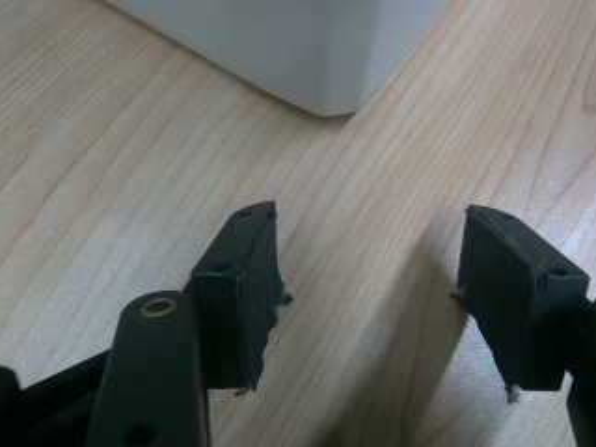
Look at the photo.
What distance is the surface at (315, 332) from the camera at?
10.3 cm

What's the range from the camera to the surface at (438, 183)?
11.6 cm

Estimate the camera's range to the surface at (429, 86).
12.8 cm

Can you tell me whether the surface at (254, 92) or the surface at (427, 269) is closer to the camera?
The surface at (427, 269)

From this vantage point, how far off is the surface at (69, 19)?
14.2 cm

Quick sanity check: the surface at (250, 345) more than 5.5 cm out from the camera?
Yep

